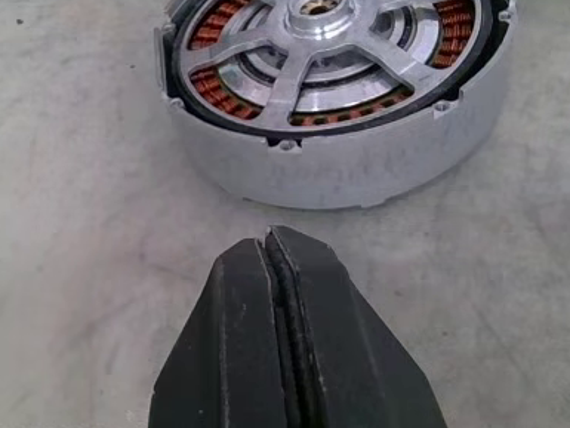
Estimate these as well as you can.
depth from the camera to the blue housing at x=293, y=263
I can't tell, because I don't see any blue housing.
